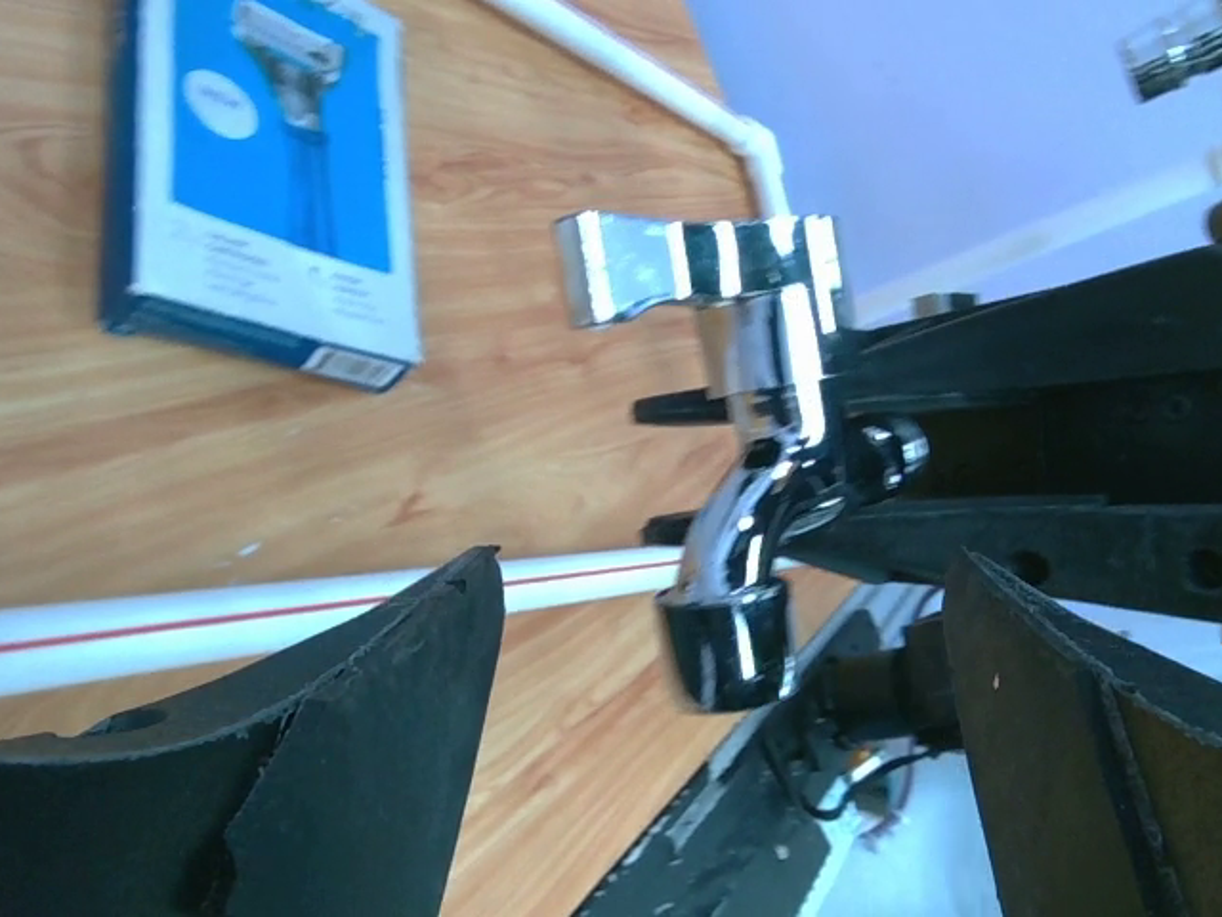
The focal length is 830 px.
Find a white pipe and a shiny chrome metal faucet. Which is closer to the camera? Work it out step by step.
White pipe: pixel (634, 62), depth ≈ 63.1 cm
Shiny chrome metal faucet: pixel (753, 272), depth ≈ 14.8 cm
Compare the depths: 14.8 < 63.1
Closer: shiny chrome metal faucet
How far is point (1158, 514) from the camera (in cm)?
15.1
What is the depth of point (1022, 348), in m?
0.162
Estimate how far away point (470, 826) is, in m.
0.356
